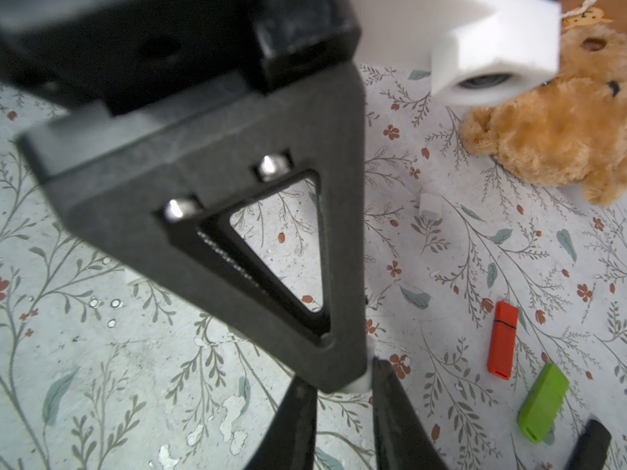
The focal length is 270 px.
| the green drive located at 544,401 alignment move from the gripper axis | right 16 cm; down 12 cm |
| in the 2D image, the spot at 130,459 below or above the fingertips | below |
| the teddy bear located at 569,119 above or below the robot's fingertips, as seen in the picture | above |
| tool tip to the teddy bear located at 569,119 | 25 cm |
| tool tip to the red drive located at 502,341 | 19 cm |
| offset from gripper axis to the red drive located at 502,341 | right 13 cm; down 9 cm |
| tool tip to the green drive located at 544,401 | 21 cm |
